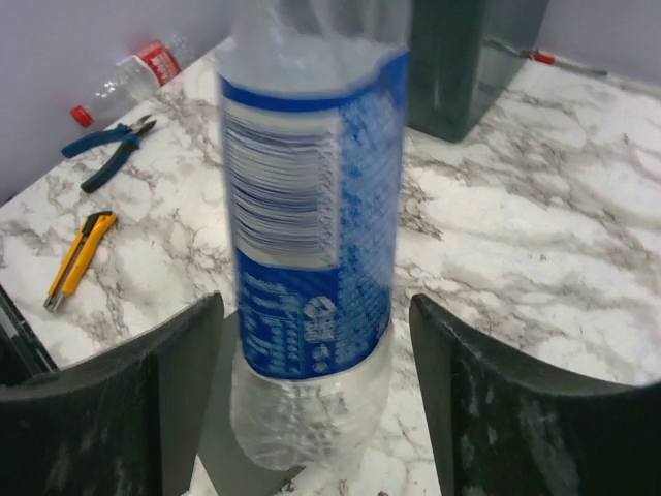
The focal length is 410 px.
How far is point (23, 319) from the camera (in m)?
0.483
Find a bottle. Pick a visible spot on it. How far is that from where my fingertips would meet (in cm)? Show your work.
Where the fingertips would meet: at (317, 304), depth ~ 14.9 cm
Bottle: at (134, 80), depth ~ 65.4 cm
Forward = object depth - fingertip depth = 65.4 - 14.9 = 50.5 cm
Right of the fingertips ~ -31.9 cm
Down from the fingertips ~ -29.8 cm
Total distance = sqrt(forward**2 + right**2 + down**2) = sqrt(50.5**2 + (-31.9)**2 + (-29.8)**2) = 66.8 cm
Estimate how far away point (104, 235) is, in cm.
53.2
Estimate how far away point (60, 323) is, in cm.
47.2
